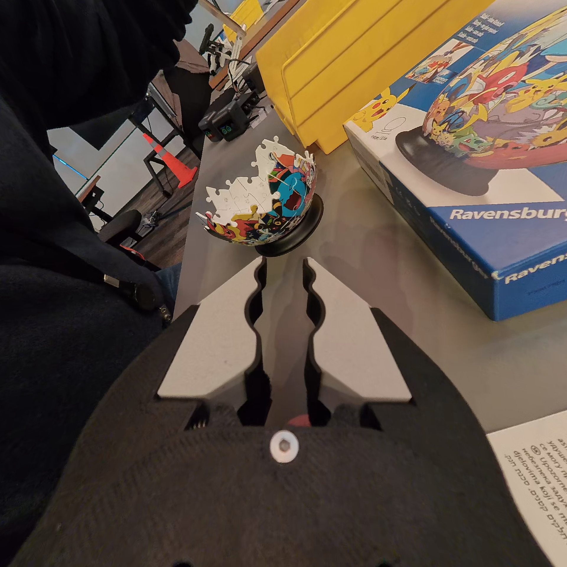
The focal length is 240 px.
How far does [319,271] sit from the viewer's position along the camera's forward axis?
118 millimetres

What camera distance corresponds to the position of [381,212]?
0.200 meters

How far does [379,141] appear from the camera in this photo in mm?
171

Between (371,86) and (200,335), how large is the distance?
1.021 ft

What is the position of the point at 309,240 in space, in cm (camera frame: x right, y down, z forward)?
(2.6, -4.2, 23.4)

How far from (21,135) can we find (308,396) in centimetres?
34.7

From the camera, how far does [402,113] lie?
0.170 metres

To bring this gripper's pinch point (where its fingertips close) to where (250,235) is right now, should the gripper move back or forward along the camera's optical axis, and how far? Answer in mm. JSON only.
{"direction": "forward", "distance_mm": 51}

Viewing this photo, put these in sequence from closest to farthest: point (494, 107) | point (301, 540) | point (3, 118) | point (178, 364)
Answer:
1. point (301, 540)
2. point (178, 364)
3. point (494, 107)
4. point (3, 118)

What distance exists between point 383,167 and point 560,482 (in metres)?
0.169

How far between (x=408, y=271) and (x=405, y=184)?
2.20 inches

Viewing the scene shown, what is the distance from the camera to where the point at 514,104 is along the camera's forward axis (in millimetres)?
120

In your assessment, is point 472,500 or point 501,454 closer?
point 472,500

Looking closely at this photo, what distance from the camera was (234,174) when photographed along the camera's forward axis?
0.462 metres

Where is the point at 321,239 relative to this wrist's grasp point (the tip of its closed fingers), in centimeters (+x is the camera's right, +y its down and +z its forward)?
(3.5, -2.7, 7.2)

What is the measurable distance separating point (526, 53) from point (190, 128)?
2078mm

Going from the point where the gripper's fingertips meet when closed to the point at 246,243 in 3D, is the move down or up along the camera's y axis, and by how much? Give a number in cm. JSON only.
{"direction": "up", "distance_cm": 2.2}

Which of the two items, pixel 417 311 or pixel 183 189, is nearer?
pixel 417 311

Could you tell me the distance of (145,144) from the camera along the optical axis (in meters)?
4.013

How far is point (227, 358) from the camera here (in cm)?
7.3

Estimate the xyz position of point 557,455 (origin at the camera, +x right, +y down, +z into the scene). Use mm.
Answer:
(104, 65, 90)

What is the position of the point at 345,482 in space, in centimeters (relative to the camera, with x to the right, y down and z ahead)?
(1.2, 3.7, 4.5)

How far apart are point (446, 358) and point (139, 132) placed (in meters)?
5.172

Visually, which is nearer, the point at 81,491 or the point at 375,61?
the point at 81,491

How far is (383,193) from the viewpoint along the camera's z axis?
20.4cm

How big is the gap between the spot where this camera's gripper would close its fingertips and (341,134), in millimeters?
218

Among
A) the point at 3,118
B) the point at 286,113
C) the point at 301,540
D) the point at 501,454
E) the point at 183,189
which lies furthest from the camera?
the point at 183,189
